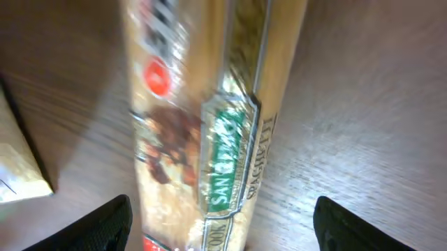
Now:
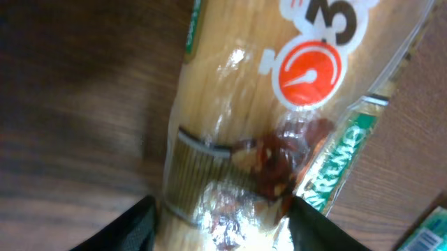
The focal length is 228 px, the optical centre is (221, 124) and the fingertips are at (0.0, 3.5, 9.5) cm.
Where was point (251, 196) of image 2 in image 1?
[162, 151]
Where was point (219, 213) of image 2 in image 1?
[149, 155]
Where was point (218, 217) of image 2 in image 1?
[150, 158]
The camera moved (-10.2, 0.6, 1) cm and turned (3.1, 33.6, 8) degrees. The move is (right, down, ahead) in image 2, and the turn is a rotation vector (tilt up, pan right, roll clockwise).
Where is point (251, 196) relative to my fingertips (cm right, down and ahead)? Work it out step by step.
Match in image 1: (162, 151)
Lens distortion: small
With the camera's turn undone = (162, 151) rotated by (-3.1, -33.6, -8) degrees = (-26, 203)
Disparity in x = -26 − 251 = -277 px
Pixels from centre = -26 − 221 = -247 px
Depth = (focal length × move right − pixels from centre × move ahead) ÷ disparity = (228 × (-10.2) − (-247) × 1) ÷ (-277) = (-2325.6 − (-247)) ÷ (-277) = -2078.6 ÷ (-277) = 7.5 cm
Right of the camera = (x − centre x) × depth ÷ focal length = (251 − 221) × 7.5 ÷ 228 = 1.0 cm
Down from the camera = (y − centre y) × depth ÷ focal length = (196 − 124) × 7.5 ÷ 228 = 2.4 cm
From the fingertips = (right, down, depth) − fingertips = (1.0, 2.4, 7.5) − (0.0, 3.5, 9.5) = (1.0, -1.1, -2.0) cm
Would the fingertips close on that exact spot? no
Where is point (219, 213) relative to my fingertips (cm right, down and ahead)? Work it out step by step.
Match in image 1: (149, 155)
Lens distortion: small
With the camera's turn undone = (149, 155) rotated by (-3.1, -33.6, -8) degrees = (-53, 215)
Disparity in x = -53 − 219 = -272 px
Pixels from centre = -53 − 221 = -274 px
Depth = (focal length × move right − pixels from centre × move ahead) ÷ disparity = (228 × (-10.2) − (-274) × 1) ÷ (-272) = (-2325.6 − (-274)) ÷ (-272) = -2051.6 ÷ (-272) = 7.5 cm
Right of the camera = (x − centre x) × depth ÷ focal length = (219 − 221) × 7.5 ÷ 228 = -0.1 cm
Down from the camera = (y − centre y) × depth ÷ focal length = (213 − 124) × 7.5 ÷ 228 = 2.9 cm
From the fingertips = (right, down, depth) − fingertips = (-0.1, 2.9, 7.5) − (0.0, 3.5, 9.5) = (-0.1, -0.6, -2.0) cm
Would the fingertips close on that exact spot? maybe
